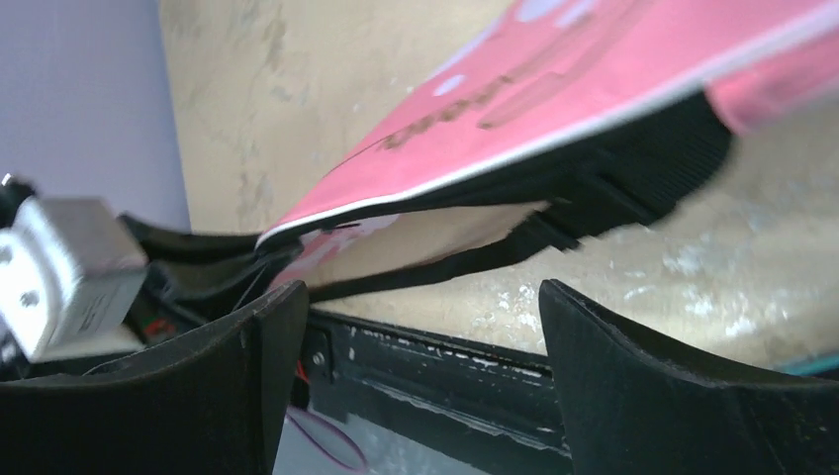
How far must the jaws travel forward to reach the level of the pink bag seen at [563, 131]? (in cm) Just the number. 2.7
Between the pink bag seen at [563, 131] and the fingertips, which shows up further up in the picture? the pink bag seen at [563, 131]
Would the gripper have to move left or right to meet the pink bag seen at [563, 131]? right
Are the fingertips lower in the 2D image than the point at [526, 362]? no
